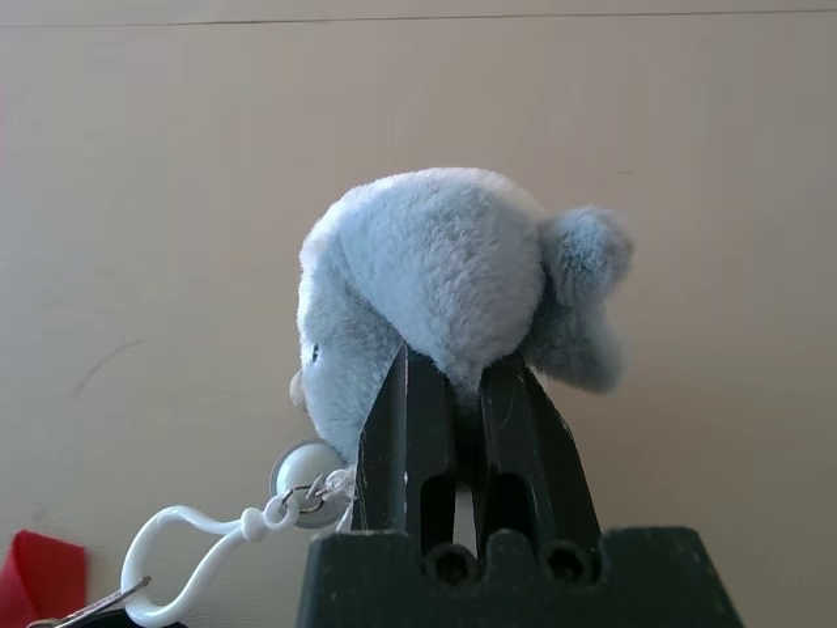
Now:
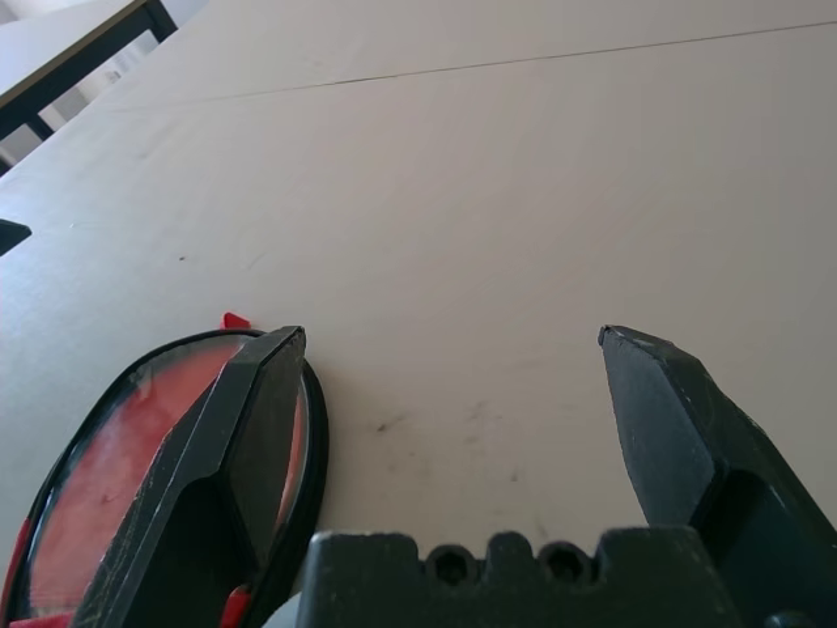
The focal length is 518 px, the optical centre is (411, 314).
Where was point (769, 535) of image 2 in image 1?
on the gripper
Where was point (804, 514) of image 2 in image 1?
on the gripper
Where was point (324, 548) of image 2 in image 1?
on the gripper
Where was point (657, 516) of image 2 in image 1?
on the gripper
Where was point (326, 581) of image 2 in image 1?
on the gripper
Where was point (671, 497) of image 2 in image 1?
on the gripper
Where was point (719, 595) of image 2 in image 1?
on the gripper
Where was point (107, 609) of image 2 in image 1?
on the gripper
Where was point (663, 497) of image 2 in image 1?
on the gripper
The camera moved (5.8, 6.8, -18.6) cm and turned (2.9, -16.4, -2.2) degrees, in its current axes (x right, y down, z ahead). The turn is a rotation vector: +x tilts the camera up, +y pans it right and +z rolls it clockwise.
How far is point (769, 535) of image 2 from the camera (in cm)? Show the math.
In image 1: it moves with the camera, so can't triangulate
Depth ≈ 7.3 cm
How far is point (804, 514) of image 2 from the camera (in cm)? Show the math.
In image 1: it moves with the camera, so can't triangulate
Depth ≈ 6.9 cm
